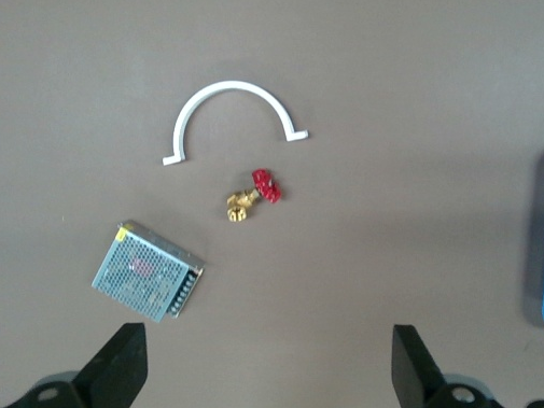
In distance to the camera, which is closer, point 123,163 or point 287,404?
point 123,163

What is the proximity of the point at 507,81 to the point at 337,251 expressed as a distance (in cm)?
32.6

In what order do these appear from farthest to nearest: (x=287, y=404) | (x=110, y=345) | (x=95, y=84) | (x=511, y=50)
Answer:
(x=287, y=404) → (x=95, y=84) → (x=511, y=50) → (x=110, y=345)

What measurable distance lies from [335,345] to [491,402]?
542 millimetres

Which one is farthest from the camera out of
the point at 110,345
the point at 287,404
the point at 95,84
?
the point at 287,404

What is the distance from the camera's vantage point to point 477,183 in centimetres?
55.9

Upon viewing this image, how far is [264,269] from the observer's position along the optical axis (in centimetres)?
61.1

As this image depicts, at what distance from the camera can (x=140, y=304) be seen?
24.02 inches

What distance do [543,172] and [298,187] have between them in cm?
33.6

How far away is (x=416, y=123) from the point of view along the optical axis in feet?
1.815

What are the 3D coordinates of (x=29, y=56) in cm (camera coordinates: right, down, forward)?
(-33.8, -20.6, 59.0)

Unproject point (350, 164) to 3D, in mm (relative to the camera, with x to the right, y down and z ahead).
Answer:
(109, -55, 572)

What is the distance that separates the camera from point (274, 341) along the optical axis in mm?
630

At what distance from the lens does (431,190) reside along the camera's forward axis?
56.7 cm

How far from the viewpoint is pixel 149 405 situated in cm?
67.1

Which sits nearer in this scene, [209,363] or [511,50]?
[511,50]

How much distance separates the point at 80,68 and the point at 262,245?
13.99 inches

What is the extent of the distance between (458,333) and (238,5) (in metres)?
0.555

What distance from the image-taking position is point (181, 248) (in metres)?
0.618

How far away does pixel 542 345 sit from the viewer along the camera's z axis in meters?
0.590

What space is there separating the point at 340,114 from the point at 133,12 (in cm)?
31.4

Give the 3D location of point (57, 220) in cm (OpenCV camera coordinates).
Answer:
(-31.4, 2.3, 63.0)

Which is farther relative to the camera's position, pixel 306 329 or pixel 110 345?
pixel 306 329
